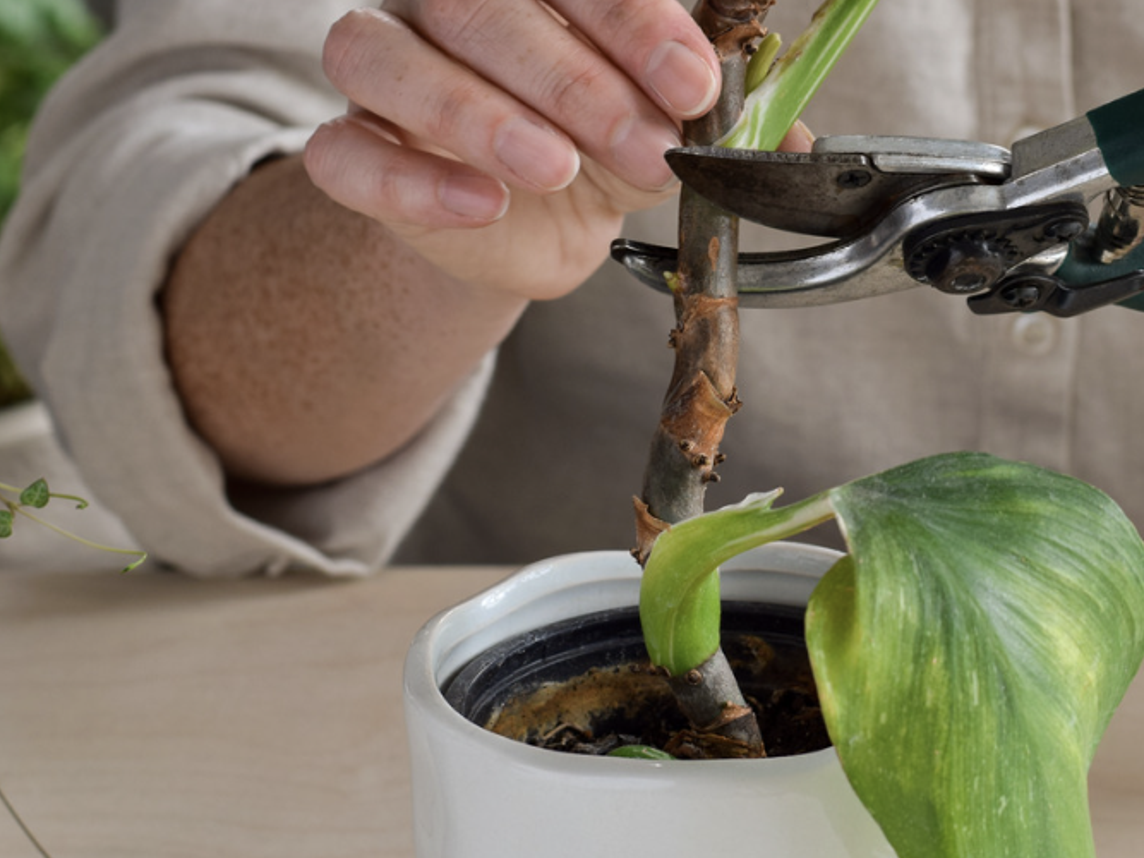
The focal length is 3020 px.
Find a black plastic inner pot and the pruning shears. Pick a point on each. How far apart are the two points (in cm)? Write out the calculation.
Black plastic inner pot: at (628, 694), depth ≈ 58.6 cm
Pruning shears: at (1048, 227), depth ≈ 58.2 cm
Offset across the image ≈ 12.2 cm
Depth offset = 58.6 − 58.2 = 0.4 cm
Straight-line distance = √(offset across the image² + depth offset²) = √(12.2² + 0.4²) = 12.2 cm
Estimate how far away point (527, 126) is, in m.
0.638
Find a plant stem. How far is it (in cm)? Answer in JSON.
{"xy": [709, 302], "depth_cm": 56.0}
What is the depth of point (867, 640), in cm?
49.3
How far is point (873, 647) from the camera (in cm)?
49.4
